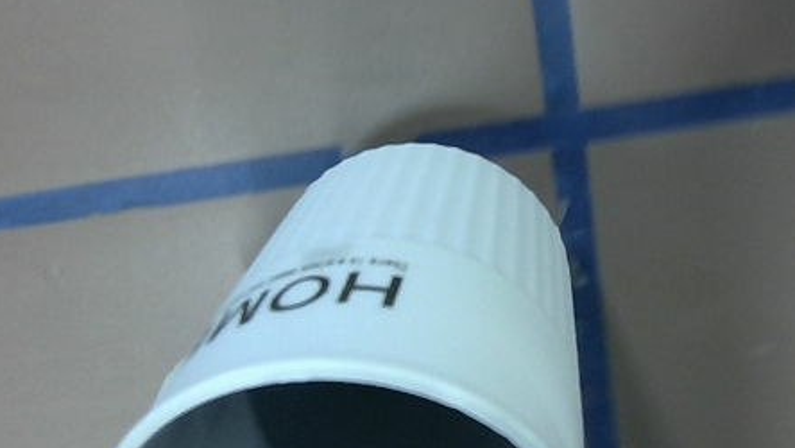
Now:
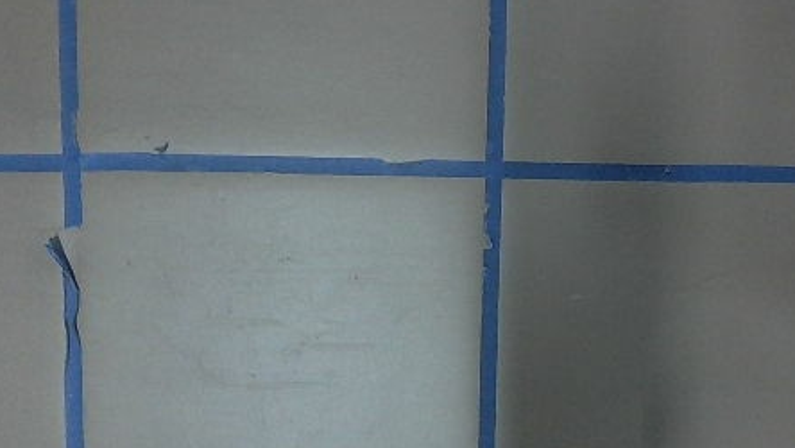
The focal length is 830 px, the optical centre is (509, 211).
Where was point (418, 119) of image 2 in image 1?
[387, 50]
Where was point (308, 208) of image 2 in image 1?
[217, 264]
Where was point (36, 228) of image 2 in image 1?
out of view
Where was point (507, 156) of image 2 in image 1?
[586, 94]
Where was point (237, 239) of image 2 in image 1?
[103, 340]
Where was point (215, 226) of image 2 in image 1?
[59, 324]
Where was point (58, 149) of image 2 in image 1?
out of view
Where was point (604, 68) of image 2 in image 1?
out of view
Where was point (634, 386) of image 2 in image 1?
out of view
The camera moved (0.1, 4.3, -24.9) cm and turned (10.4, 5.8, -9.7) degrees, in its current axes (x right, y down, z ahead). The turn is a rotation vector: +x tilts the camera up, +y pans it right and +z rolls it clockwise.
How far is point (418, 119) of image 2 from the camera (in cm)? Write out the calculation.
Same point in image 1: (387, 50)
Lens distortion: small
With the camera's turn undone = (387, 50) rotated by (-10.4, -5.8, 9.7) degrees = (320, 175)
Parallax in x = 320 − 418 = -98 px
Pixels from centre = 320 − 509 = -189 px
Depth = (focal length × move right − pixels from centre × move ahead) ÷ parallax = (830 × 0.1 − (-189) × (-24.9)) ÷ (-98) = (83 − 4706.1) ÷ (-98) = -4623.1 ÷ (-98) = 47.2 cm
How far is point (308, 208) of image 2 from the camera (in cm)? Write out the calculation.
Same point in image 1: (217, 264)
Lens distortion: small
With the camera's turn undone = (217, 264) rotated by (-10.4, -5.8, 9.7) degrees = (92, 362)
Parallax in x = 92 − 308 = -216 px
Pixels from centre = 92 − 509 = -417 px
Depth = (focal length × move right − pixels from centre × move ahead) ÷ parallax = (830 × 0.1 − (-417) × (-24.9)) ÷ (-216) = (83 − 10383.3) ÷ (-216) = -10300.3 ÷ (-216) = 47.7 cm
